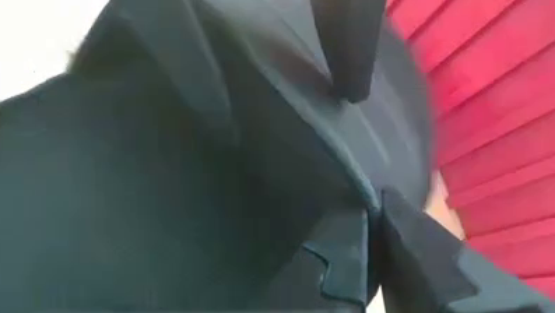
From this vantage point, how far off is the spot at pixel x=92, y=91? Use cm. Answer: 12.1 centimeters or so.
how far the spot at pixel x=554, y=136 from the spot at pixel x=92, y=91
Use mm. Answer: About 230 millimeters, straight-line.
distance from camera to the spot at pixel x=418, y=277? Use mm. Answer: Close to 69 millimeters.
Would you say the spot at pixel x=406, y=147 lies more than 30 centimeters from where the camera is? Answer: no
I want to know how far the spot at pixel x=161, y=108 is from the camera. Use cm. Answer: 12.1 centimeters or so.
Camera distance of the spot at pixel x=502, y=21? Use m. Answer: About 0.247 meters.
